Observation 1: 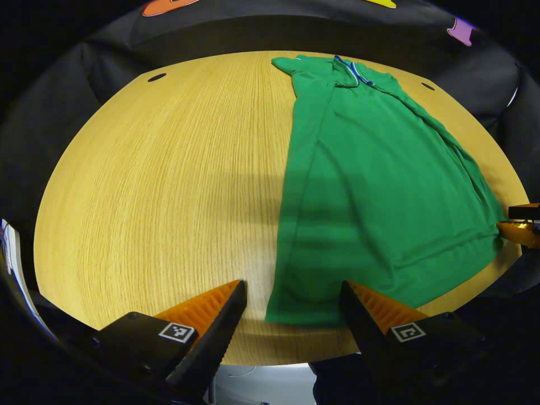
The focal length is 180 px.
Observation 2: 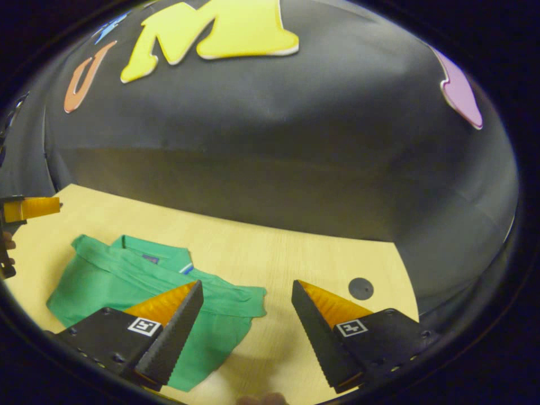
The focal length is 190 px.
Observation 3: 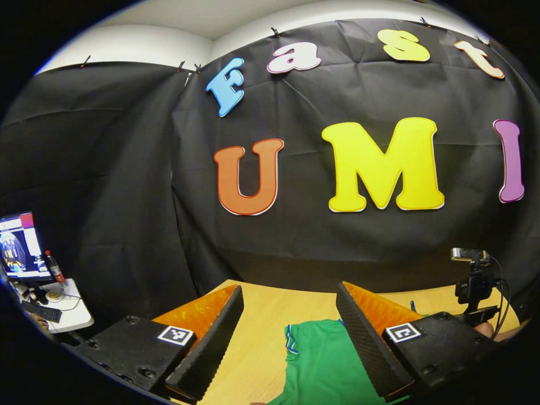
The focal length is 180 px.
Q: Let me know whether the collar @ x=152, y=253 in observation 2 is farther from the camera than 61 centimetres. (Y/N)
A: N
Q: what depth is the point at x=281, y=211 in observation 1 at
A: The estimated depth of the point at x=281, y=211 in observation 1 from the camera is 15.6 centimetres.
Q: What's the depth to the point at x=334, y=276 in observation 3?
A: From the lens, the point at x=334, y=276 in observation 3 is about 51.4 centimetres away.
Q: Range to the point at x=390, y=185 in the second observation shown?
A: The distance between the lens and the point at x=390, y=185 in the second observation shown is 25.6 centimetres.
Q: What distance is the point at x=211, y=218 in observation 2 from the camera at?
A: The point at x=211, y=218 in observation 2 lies at roughly 36.7 centimetres from the camera.
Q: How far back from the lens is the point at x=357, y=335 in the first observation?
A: The point at x=357, y=335 in the first observation lies at roughly 7.5 centimetres from the camera.
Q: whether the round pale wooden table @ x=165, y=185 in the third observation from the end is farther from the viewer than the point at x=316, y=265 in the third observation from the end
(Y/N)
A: Y
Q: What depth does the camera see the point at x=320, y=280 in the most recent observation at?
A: The photo places the point at x=320, y=280 in the most recent observation at a depth of 53.9 centimetres.
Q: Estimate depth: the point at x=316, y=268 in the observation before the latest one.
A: The camera depth at the point at x=316, y=268 in the observation before the latest one is 28.5 centimetres.
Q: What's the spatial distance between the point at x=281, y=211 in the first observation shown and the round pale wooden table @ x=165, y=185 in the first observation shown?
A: The distance from the point at x=281, y=211 in the first observation shown to the round pale wooden table @ x=165, y=185 in the first observation shown is 13.2 centimetres.
